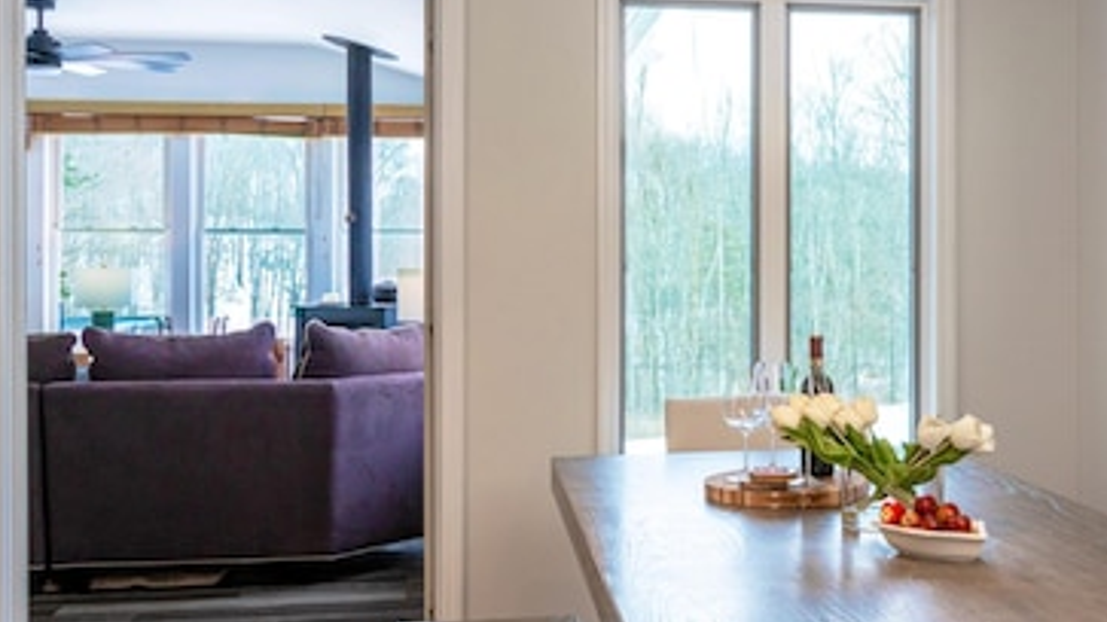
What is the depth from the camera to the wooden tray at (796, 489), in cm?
252.3
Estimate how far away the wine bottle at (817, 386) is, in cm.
265.6
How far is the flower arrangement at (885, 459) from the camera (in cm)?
224.6
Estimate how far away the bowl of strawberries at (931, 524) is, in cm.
206.2
